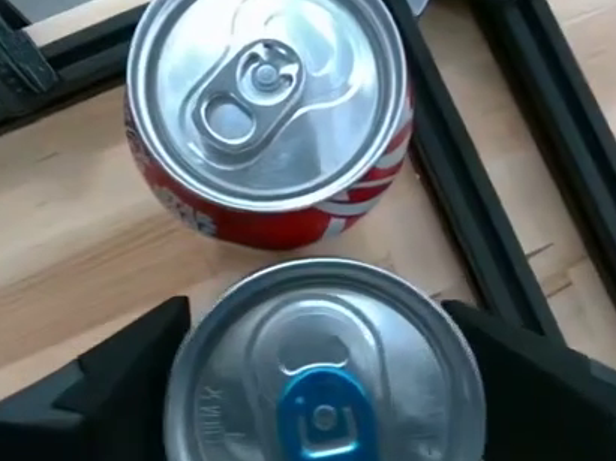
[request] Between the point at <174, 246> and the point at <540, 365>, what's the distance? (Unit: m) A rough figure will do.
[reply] 0.16 m
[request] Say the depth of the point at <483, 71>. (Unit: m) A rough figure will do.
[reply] 0.22 m
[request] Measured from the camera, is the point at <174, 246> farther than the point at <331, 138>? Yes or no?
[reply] yes
